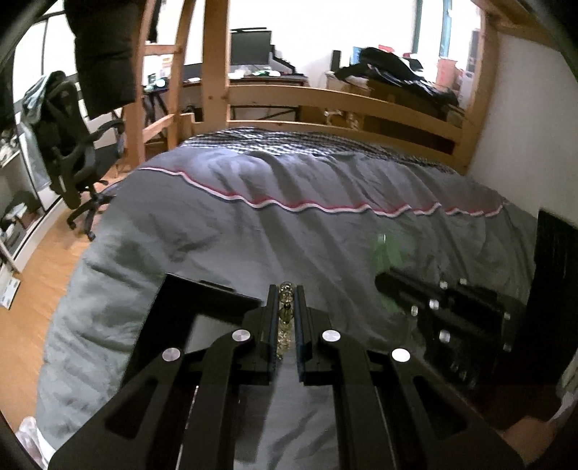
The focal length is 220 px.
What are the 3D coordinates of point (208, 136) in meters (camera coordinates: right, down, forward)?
(-0.287, -0.380, 0.715)

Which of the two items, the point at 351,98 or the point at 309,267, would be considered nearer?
the point at 309,267

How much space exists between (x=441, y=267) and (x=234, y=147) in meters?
0.67

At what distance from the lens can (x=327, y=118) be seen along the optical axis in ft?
5.05

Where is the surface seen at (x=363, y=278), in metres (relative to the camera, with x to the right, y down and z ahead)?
(0.114, 0.056, 0.316)

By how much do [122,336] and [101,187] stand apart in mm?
1790

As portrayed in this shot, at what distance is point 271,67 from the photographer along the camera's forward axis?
141.3cm

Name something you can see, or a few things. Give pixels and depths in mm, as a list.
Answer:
- grey duvet (289, 231): 352 mm
- black box (202, 303): 250 mm

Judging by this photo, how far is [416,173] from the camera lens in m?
0.53

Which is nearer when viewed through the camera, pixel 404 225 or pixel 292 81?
pixel 404 225

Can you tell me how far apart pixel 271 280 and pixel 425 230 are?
0.33m

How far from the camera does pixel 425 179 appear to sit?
503mm

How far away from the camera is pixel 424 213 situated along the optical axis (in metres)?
0.44

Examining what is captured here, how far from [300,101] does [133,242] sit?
2.305ft

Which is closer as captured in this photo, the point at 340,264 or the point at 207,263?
the point at 207,263

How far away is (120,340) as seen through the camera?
0.19m

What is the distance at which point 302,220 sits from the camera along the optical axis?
38.7cm

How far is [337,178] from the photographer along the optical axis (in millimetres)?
491
